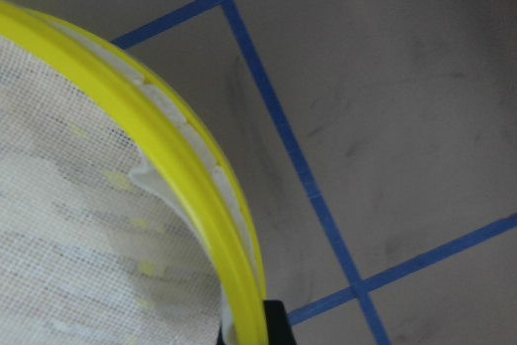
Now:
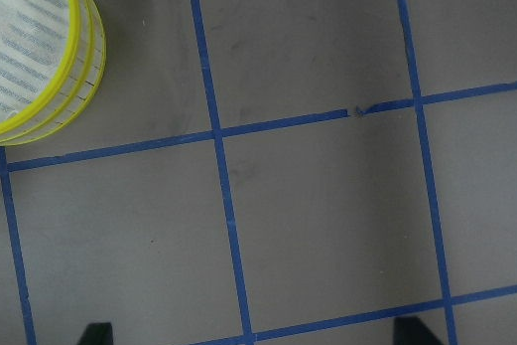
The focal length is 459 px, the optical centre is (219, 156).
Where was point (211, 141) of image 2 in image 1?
[354, 302]
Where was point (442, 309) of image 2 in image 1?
out of view
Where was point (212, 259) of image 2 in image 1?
out of view
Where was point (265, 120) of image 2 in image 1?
[427, 250]
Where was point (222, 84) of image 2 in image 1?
[347, 213]
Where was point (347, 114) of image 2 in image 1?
out of view
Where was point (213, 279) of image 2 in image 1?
out of view
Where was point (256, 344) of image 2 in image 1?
out of view
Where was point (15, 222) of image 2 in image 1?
out of view
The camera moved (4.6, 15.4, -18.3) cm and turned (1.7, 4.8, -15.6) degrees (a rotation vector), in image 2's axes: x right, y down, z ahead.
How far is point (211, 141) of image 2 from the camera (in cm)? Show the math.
Same point in image 1: (354, 302)
Lens distortion: small
Without the rotation = (354, 302) rotated by (-1.7, -4.8, 15.6) degrees = (269, 340)
Disparity in y = 340 - 141 = 199 px
Pixels from centre = 340 - 156 = 184 px
Depth = (focal length * move down - pixels from centre * move ahead) / disparity = (459 * 15.4 - 184 * (-18.3)) / 199 = (7068.6 - (-3367.2)) / 199 = 10435.8 / 199 = 52.4 cm
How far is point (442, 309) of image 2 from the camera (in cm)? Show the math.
Same point in image 1: out of view, so can't triangulate
Depth ~ 54.0 cm
